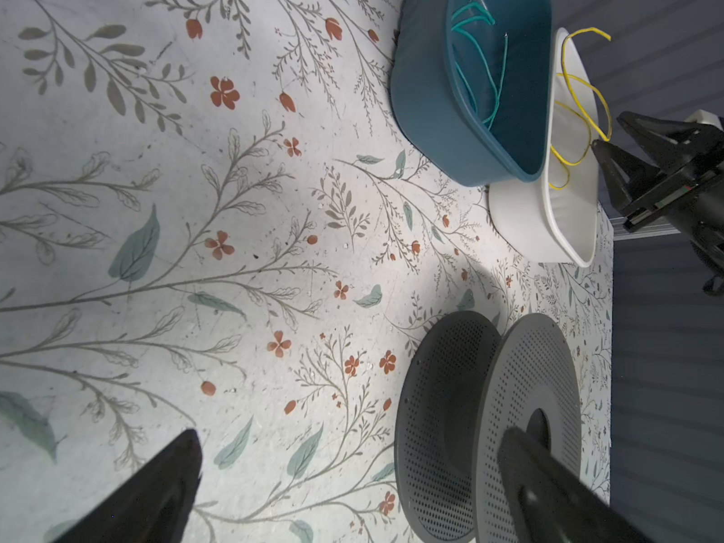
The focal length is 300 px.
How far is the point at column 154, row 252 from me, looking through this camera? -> Roughly 5.5 inches
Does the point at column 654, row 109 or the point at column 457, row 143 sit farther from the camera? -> The point at column 654, row 109
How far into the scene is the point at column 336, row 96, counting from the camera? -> Roughly 8.6 inches
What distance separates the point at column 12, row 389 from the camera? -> Roughly 4.3 inches
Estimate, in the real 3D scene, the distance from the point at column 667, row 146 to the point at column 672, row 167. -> Roughly 0.8 inches
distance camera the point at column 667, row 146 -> Roughly 12.1 inches
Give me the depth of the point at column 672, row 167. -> Roughly 11.9 inches
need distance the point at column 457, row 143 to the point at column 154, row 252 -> Roughly 8.6 inches
